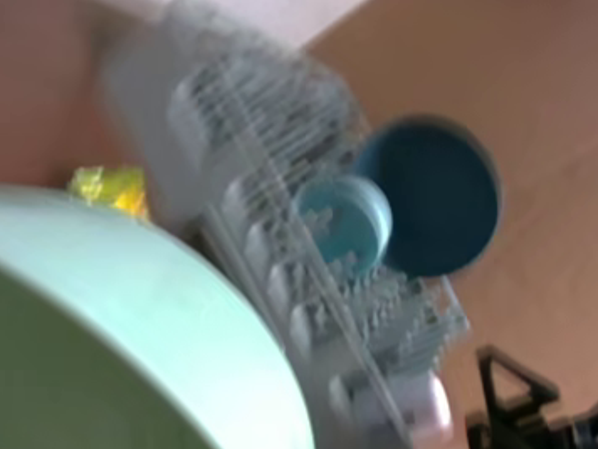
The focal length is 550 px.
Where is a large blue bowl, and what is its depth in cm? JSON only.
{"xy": [424, 158], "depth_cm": 67.0}
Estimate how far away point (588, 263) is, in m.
0.897
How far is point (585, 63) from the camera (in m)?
0.837
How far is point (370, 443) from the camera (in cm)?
46.4
